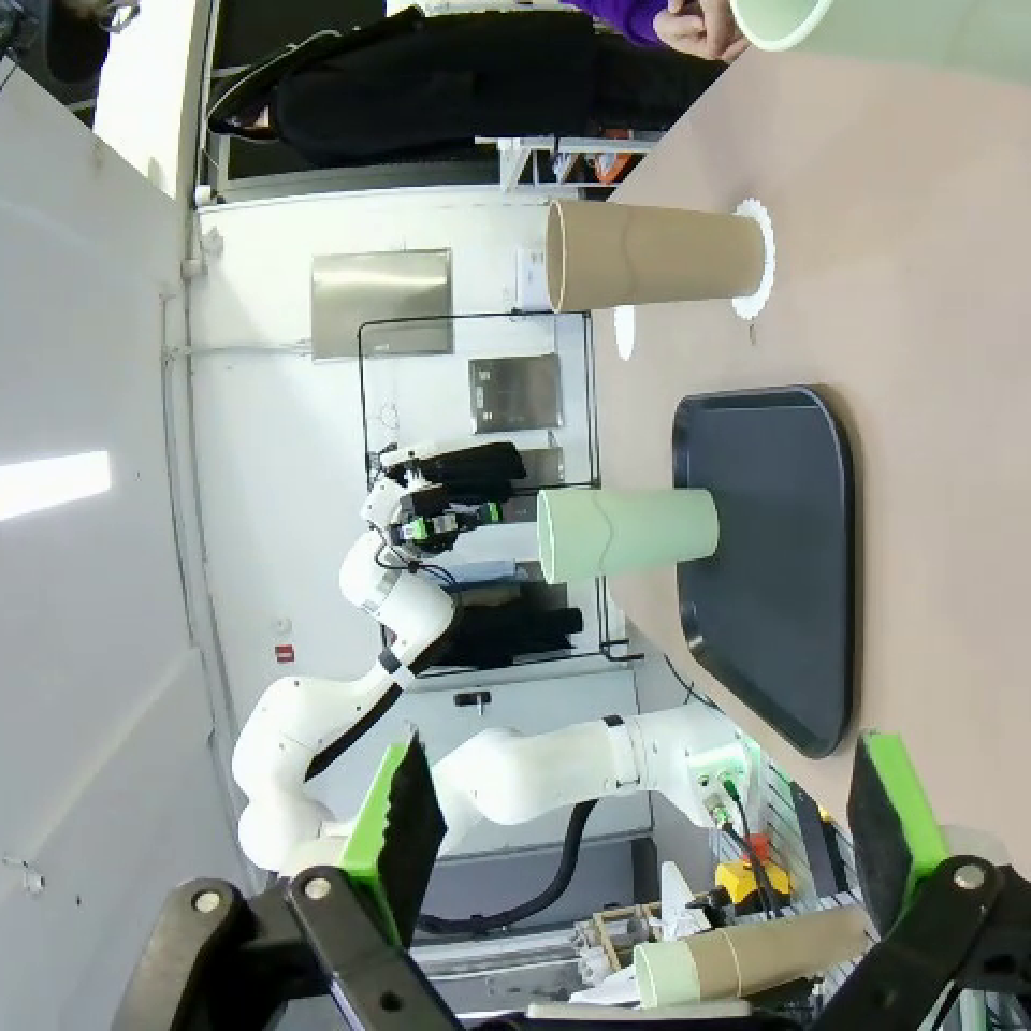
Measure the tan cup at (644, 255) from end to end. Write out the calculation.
Real size ≈ 16.5 cm
Edges: (548, 255), (763, 255)
Size in pixels = 763 - 548 = 215 px
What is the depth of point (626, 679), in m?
4.428
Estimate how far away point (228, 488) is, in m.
3.907
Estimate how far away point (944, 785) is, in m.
0.401
